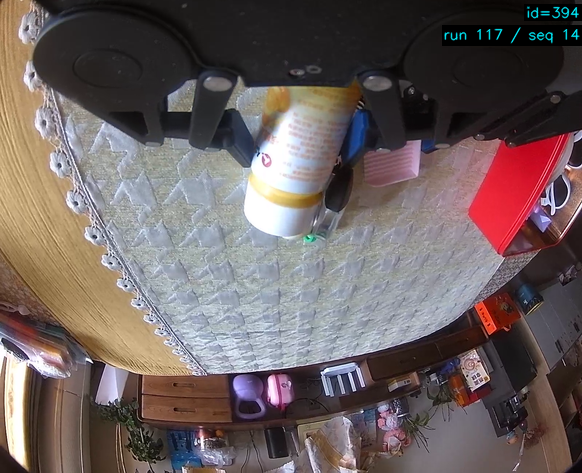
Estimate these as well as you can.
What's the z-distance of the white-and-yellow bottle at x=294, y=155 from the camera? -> approx. 11.5 centimetres
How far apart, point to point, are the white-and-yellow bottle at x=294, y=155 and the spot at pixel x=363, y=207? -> approx. 11.7 centimetres
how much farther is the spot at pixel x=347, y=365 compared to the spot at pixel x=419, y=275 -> approx. 120.8 centimetres
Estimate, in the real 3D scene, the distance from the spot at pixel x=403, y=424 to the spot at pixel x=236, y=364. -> approx. 169.4 centimetres
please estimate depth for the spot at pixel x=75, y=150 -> approx. 13.3 centimetres
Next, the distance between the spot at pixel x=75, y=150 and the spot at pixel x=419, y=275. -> approx. 37.3 centimetres
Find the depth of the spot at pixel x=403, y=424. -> approx. 136.3 centimetres
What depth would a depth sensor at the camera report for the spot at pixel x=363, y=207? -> approx. 21.7 centimetres
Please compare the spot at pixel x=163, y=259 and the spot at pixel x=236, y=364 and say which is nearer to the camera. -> the spot at pixel x=163, y=259
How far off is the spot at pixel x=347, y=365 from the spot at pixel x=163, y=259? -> approx. 162.0 centimetres
